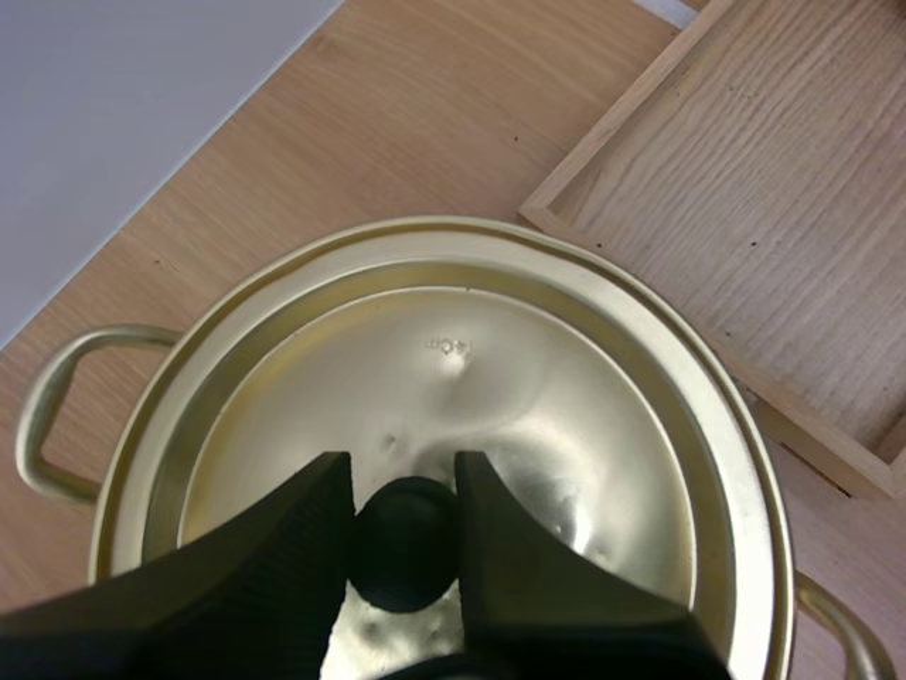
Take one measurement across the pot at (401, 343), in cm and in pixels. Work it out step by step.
Real size ≈ 18.6 cm
Edge pixels: (48, 363), (773, 474)
Apparent size = sqrt((773 - 48)^2 + (474 - 363)^2) = 733 px
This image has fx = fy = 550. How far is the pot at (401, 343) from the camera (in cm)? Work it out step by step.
Distance = focal length * real size / apparent size = 550 * 18.6 / 733 = 14.0 cm
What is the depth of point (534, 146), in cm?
24.2
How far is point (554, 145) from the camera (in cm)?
24.1
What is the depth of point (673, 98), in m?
0.229
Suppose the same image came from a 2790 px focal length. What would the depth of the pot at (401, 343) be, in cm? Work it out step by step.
Distance = focal length * real size / apparent size = 2790 * 18.6 / 733 = 70.8 cm
